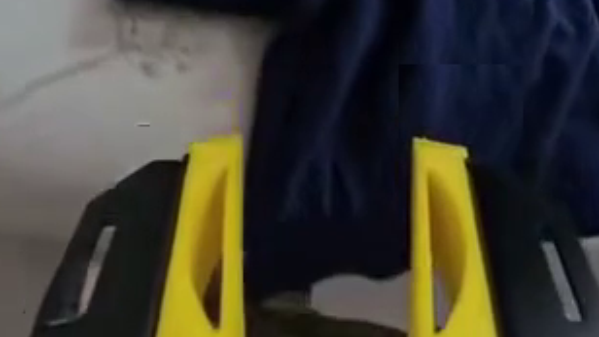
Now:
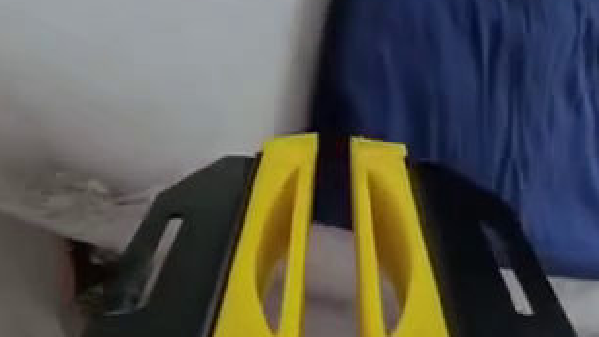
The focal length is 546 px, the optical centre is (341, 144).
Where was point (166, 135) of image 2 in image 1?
out of view
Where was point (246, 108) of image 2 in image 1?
[30, 33]
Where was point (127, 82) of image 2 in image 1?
out of view
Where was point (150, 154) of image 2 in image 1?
out of view
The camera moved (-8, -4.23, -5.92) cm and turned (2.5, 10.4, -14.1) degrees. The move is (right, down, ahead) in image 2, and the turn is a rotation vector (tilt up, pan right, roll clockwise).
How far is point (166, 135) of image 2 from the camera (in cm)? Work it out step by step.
Same point in image 1: out of view, so can't triangulate
Estimated depth ~ 17.8 cm
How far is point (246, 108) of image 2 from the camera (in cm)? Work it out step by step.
Same point in image 1: (30, 33)
Lens distortion: too large to triangulate
Estimated depth ~ 19.7 cm
